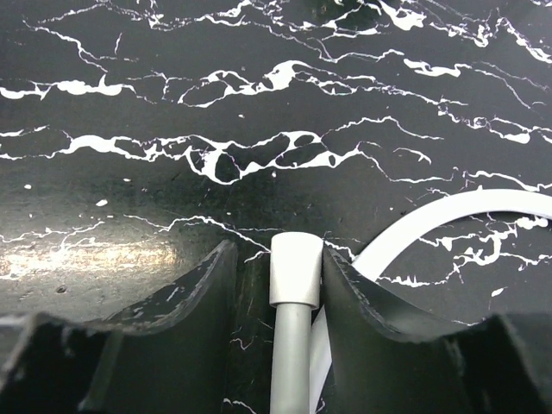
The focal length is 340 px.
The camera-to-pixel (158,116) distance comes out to 6.9 inches.
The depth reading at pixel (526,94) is 11.1 inches.
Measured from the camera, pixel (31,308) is 5.0 inches away.
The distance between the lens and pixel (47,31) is 6.9 inches.
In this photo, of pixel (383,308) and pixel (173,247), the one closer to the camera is pixel (383,308).
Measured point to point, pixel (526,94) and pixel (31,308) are 14.4 inches apart.
